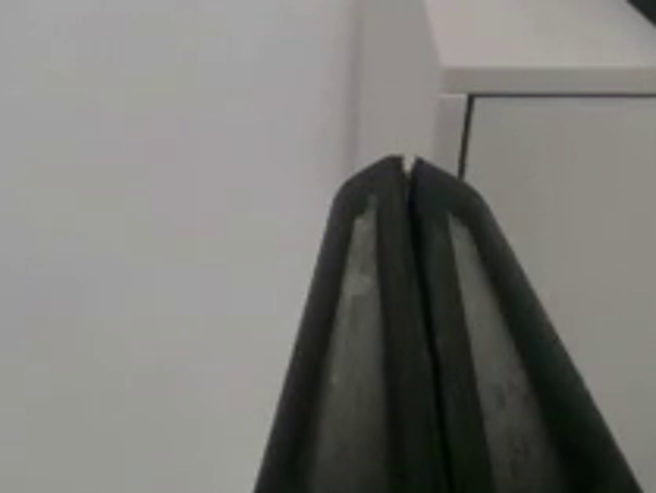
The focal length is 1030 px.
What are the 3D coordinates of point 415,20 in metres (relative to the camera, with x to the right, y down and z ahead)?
(0.025, -0.066, 0.298)

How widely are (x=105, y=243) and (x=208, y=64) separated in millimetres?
130

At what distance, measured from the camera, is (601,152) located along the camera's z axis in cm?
27.6

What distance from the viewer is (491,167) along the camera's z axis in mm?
275

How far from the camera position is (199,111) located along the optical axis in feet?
1.757

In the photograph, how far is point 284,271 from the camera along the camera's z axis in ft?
1.983

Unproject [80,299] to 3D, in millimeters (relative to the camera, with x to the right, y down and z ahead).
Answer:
(-150, 32, 611)

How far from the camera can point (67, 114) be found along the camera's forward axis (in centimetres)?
53.3

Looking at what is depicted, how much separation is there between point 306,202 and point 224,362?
0.136 metres

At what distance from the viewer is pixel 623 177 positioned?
0.928 ft

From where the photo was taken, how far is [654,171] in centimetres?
28.2

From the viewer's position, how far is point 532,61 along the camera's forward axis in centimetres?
25.9

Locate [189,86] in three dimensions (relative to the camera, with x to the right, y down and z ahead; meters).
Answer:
(-0.073, -0.083, 0.526)

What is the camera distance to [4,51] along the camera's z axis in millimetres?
508
